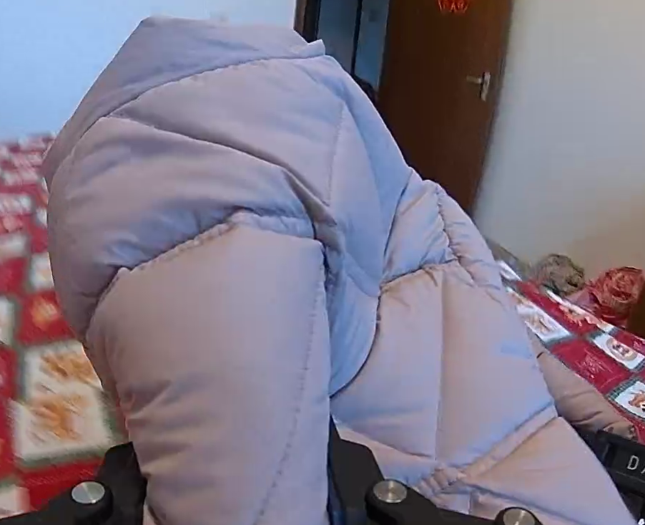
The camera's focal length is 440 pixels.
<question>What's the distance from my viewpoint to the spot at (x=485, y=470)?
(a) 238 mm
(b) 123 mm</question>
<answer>(b)</answer>
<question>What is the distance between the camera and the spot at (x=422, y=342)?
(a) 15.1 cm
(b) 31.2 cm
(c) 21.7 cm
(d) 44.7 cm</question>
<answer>(a)</answer>
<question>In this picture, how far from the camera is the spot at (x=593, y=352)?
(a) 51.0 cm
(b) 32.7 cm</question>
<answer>(a)</answer>
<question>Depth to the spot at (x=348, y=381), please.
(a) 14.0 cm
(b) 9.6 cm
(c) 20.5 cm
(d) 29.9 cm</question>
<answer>(a)</answer>
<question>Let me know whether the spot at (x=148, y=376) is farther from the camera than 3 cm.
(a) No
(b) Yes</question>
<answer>(b)</answer>
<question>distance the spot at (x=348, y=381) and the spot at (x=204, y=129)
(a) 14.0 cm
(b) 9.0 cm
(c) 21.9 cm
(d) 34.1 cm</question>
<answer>(b)</answer>
